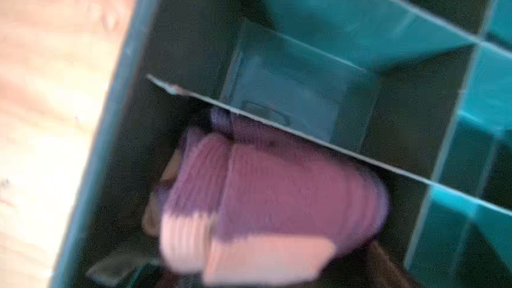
Would shoving the dark green divided tray at (451,124) leftward bring it closer to the middle of the picture?
yes
If I poke the dark green divided tray at (451,124) on its left side, will it slide toward the centre of the photo?
no
